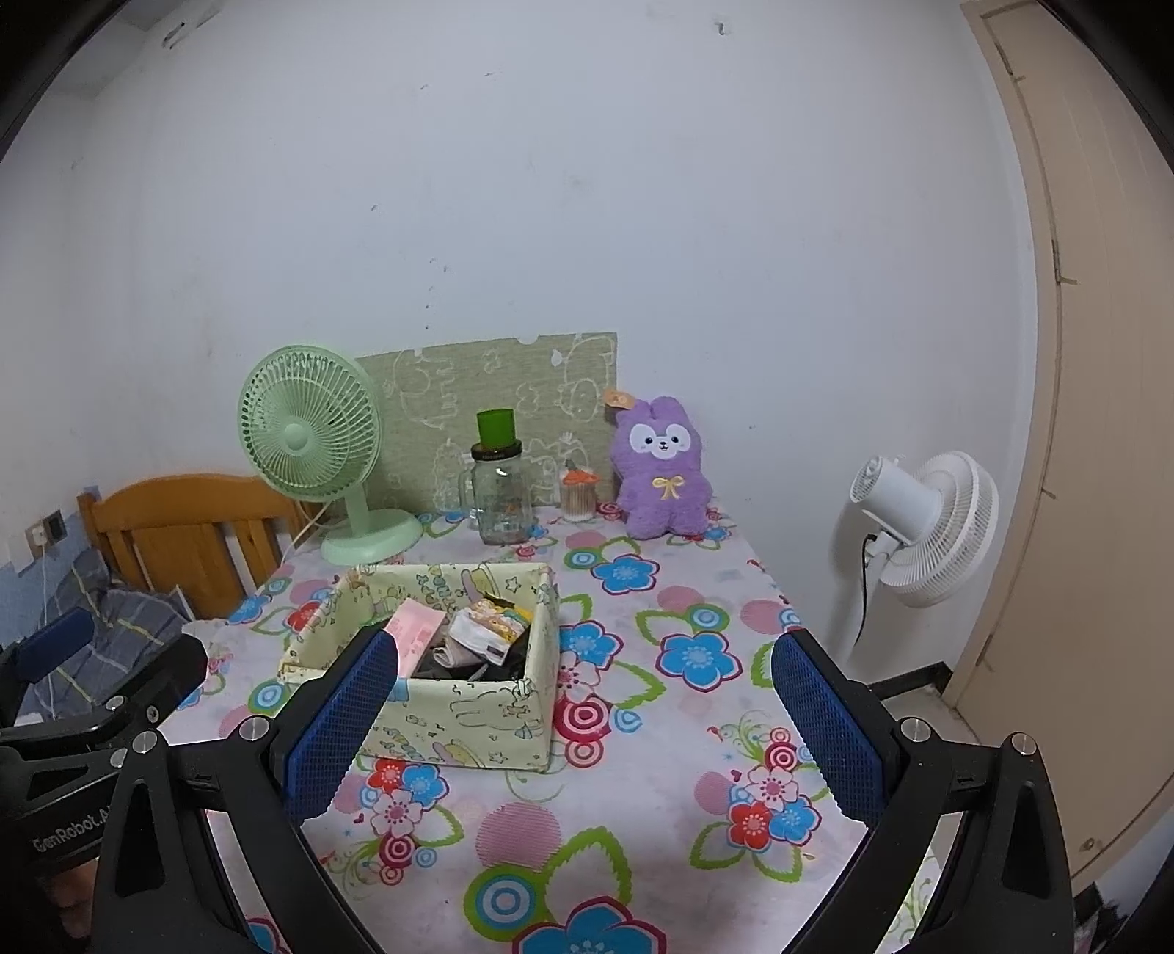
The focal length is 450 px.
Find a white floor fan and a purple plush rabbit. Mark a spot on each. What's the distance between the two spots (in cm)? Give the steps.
White floor fan: pixel (935, 514), depth ≈ 58.4 cm
Purple plush rabbit: pixel (666, 494), depth ≈ 61.8 cm
Difference across the image ≈ 47.1 cm
Depth difference = 61.8 - 58.4 = 3.4 cm
Distance = √(difference across the image² + depth difference²) = √(47.1² + 3.4²) = 47.2 cm
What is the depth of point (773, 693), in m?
0.34
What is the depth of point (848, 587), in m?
0.87
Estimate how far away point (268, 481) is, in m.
0.52
